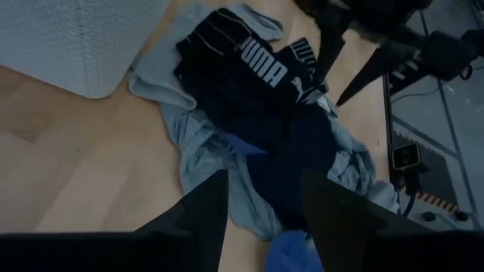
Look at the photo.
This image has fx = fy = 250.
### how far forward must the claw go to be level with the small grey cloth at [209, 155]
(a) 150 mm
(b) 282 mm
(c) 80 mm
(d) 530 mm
(a)

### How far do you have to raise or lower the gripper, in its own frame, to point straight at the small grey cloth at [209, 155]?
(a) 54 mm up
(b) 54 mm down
(b)

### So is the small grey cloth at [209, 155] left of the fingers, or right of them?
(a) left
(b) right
(a)

